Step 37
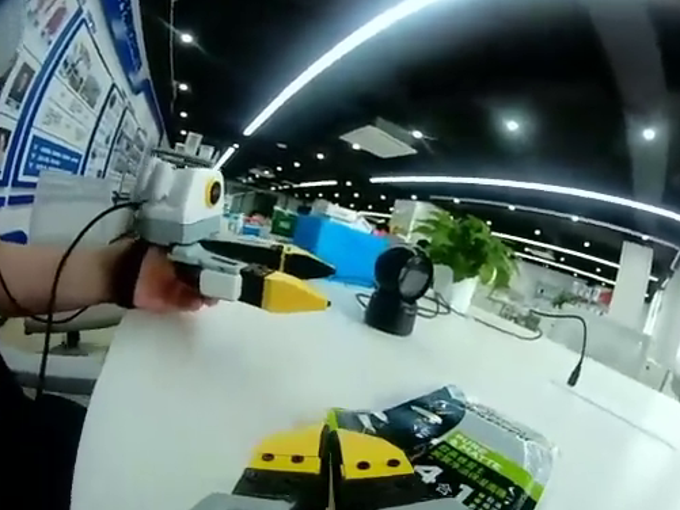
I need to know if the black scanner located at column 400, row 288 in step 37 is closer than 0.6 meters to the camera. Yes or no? Yes
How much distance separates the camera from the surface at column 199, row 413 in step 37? About 0.138 meters
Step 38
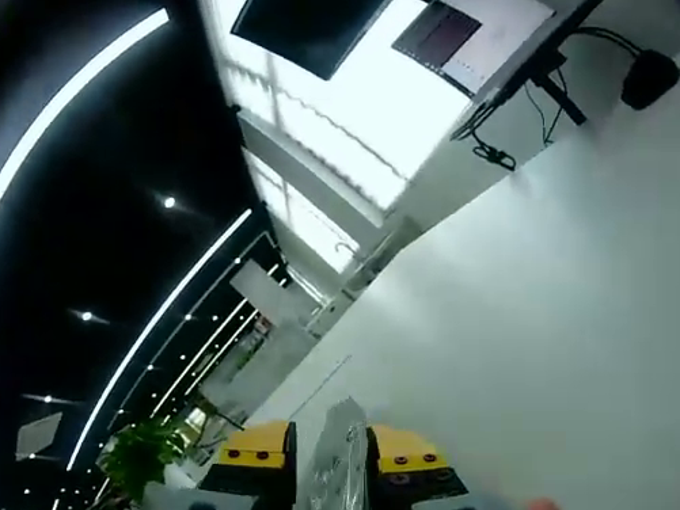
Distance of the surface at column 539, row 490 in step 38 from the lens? About 0.057 meters
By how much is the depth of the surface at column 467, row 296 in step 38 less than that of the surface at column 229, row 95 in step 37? 3.659 meters
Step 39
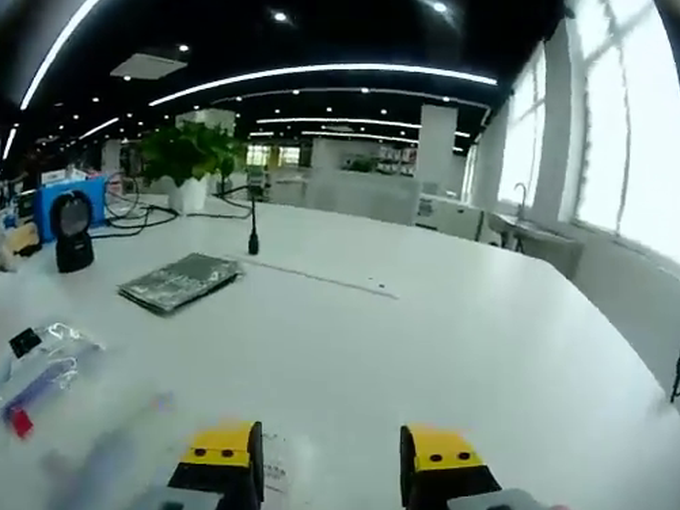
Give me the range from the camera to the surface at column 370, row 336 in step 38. About 0.462 meters
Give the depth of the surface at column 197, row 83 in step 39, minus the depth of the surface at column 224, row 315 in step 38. -1.234 meters
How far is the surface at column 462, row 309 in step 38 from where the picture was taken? About 0.249 meters
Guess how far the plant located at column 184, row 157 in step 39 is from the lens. About 0.755 meters
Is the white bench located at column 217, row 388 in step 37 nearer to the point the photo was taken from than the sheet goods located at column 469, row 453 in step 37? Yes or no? No
